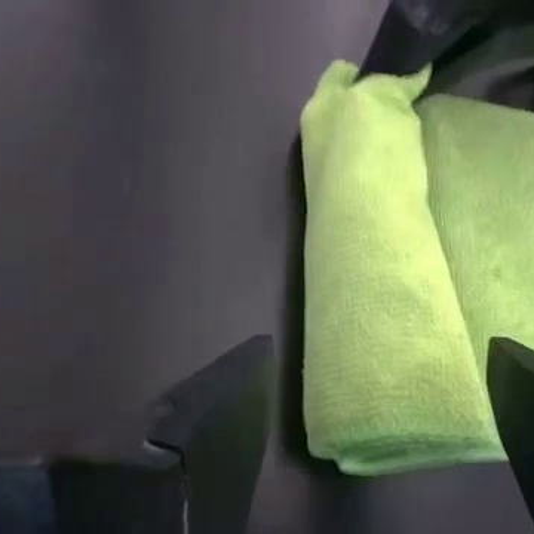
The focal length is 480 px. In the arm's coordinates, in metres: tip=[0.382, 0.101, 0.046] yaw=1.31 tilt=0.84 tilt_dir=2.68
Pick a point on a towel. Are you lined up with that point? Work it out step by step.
Towel: pixel (522, 227)
Spot straight below the gripper: (354, 375)
Gap right in the image: about 0.080 m
Gap up in the image: about 0.072 m
Image right, in the arm's axes = (cos(yaw), sin(yaw)) = (cos(1.31), sin(1.31)) = (0.258, 0.966)
Image up, in the arm's axes = (-sin(yaw), cos(yaw)) = (-0.966, 0.258)
Move = gap right * image right + gap up * image up = 0.080 * (0.258, 0.966) + 0.072 * (-0.966, 0.258) = (-0.049, 0.096) m
Target = tip + move = (0.382, 0.101) + (-0.049, 0.096) = (0.333, 0.197) m
Distance to move = sqrt((-0.049)^2 + 0.096^2) = 0.108 m
Lined up (within 0.02 m)? 0.108 >= 0.02, so no
